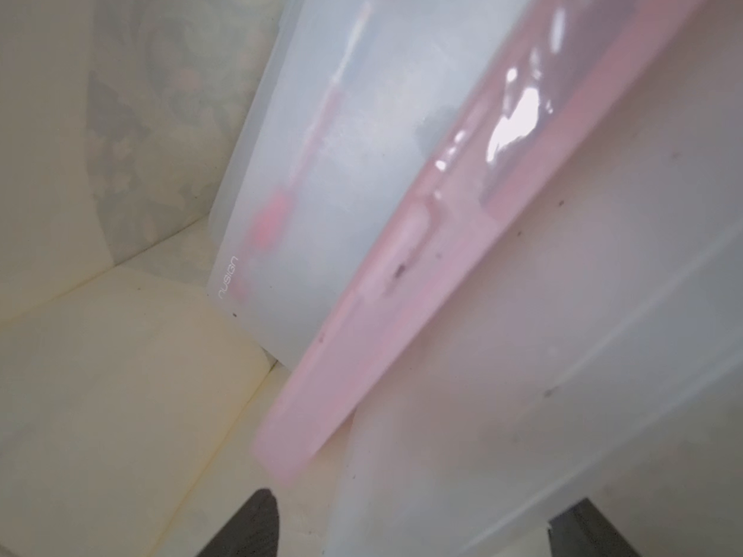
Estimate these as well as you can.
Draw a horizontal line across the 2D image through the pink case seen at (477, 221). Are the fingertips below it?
yes
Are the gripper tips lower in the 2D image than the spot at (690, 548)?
no
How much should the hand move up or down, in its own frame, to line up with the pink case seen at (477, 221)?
6.2 centimeters up
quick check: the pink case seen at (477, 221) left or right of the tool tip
right
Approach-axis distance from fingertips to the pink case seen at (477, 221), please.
0.9 centimeters
